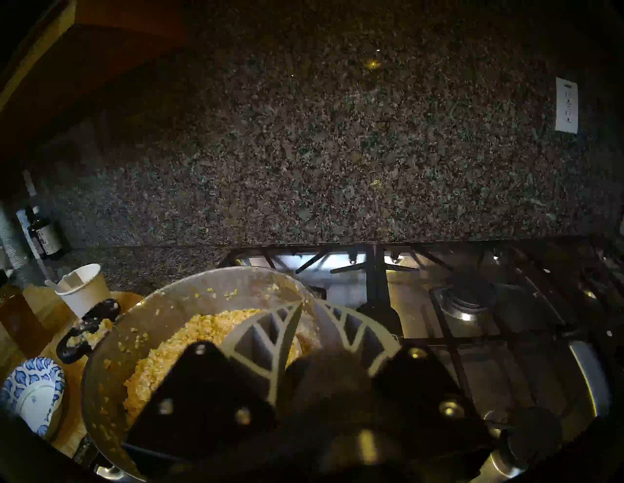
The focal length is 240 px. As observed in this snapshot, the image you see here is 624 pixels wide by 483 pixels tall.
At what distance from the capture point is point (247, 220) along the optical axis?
571 millimetres

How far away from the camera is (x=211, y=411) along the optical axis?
0.180 feet

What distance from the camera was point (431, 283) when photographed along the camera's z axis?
374 mm

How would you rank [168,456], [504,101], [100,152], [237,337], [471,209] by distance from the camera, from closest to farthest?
[168,456] → [237,337] → [504,101] → [471,209] → [100,152]

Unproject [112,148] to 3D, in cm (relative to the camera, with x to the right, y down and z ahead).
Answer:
(-50.2, -23.5, 53.1)

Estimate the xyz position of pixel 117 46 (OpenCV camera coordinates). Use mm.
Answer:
(-314, -320, 291)

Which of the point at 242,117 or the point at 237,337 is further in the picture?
the point at 242,117

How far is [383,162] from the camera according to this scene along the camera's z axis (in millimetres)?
460

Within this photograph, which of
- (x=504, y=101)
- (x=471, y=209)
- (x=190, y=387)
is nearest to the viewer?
(x=190, y=387)

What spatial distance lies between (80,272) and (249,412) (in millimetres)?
499

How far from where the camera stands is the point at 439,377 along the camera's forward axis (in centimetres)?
6.5

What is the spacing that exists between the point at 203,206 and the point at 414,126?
49.6cm

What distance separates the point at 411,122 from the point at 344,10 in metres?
0.23

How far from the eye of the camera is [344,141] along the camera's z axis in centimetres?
45.3

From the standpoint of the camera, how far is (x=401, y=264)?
0.43m

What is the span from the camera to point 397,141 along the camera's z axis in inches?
17.19

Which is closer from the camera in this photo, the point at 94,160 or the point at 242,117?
the point at 242,117

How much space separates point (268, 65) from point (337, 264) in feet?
1.30

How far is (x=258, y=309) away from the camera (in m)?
0.28

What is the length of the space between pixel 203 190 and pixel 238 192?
0.09 m

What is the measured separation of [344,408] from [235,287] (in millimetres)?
230

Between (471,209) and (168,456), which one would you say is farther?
(471,209)

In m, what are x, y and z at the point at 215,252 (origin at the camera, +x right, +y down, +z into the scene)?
(-0.233, 0.032, 0.592)
